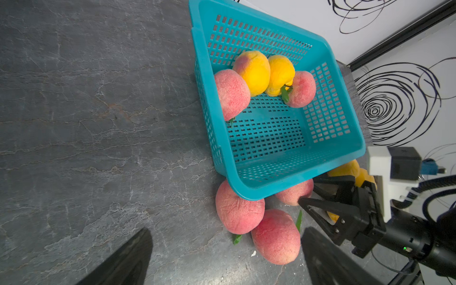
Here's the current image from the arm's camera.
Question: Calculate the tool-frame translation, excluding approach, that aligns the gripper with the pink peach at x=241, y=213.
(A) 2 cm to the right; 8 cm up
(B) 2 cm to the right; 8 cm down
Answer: B

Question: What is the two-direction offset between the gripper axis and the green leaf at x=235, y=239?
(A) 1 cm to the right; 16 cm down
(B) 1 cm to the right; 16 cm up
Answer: A

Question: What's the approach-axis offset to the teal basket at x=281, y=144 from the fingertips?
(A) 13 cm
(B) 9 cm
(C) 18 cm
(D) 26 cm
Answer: D

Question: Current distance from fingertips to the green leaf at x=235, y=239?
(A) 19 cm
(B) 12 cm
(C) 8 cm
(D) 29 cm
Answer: A

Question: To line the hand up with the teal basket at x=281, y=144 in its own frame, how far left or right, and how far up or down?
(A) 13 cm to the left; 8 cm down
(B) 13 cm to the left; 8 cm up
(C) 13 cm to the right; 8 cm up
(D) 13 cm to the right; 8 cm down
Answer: D

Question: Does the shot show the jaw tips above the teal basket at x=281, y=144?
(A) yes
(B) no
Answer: B

